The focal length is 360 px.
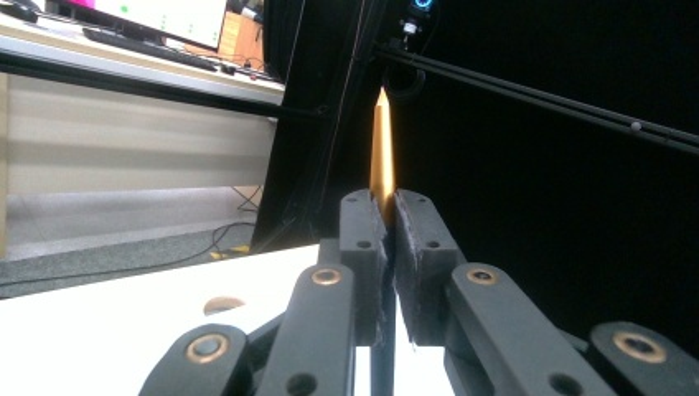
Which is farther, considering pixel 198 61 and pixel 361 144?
pixel 198 61

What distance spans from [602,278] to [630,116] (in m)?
0.422

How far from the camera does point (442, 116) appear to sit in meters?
1.175

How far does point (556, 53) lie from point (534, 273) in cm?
63.0

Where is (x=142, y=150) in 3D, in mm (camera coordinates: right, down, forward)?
(-784, -179, 1345)

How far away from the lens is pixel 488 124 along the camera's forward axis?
1086 mm

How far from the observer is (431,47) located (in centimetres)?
124.9

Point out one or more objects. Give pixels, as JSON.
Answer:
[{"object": "gold-tipped pencil", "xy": [379, 149]}]

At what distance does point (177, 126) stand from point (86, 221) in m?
0.591

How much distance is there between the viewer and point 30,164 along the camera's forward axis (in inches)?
44.03

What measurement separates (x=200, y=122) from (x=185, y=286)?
122.1 centimetres

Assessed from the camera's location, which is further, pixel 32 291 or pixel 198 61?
pixel 198 61

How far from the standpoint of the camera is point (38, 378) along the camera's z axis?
0.775 feet

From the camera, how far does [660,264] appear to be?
2.782 ft

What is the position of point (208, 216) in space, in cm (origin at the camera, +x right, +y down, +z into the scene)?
(-74.1, 9.8, 187.2)

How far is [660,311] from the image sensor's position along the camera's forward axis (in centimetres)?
84.9

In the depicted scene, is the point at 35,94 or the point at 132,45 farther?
the point at 132,45

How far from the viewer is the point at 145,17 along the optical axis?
139.9 centimetres
